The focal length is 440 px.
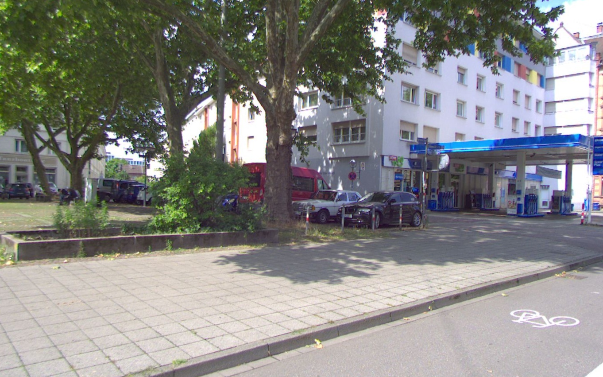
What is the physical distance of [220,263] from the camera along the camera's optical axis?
25.7ft

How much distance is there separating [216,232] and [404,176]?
25.5 metres

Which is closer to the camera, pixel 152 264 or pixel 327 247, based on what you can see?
pixel 152 264

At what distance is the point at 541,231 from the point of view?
59.0ft

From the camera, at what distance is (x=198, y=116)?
6837 centimetres

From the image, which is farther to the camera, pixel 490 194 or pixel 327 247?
pixel 490 194

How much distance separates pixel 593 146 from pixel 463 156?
8983 millimetres

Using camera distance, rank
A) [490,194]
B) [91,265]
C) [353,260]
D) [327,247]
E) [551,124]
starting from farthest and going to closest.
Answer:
[551,124] → [490,194] → [327,247] → [353,260] → [91,265]

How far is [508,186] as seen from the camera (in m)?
46.3

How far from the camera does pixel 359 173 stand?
3302 centimetres

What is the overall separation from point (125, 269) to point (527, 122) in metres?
51.7

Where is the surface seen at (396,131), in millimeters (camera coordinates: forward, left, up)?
(32522, -6894, 4003)

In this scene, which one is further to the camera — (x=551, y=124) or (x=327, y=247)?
(x=551, y=124)

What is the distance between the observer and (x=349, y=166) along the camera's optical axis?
1328 inches

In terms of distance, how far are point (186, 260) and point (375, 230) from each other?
8.57 metres

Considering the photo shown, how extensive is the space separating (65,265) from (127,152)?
31997 mm

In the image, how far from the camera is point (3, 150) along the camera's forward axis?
5047cm

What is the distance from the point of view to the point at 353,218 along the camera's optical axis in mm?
16523

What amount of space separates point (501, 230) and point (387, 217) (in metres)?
5.12

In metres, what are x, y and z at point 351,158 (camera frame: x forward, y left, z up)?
(33.54, -3.76, 2.19)

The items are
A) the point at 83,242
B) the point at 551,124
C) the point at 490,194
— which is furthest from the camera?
the point at 551,124

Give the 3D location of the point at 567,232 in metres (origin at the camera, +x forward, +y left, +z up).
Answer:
(17.93, -10.50, -1.68)

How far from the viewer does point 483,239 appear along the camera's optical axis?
1417 centimetres
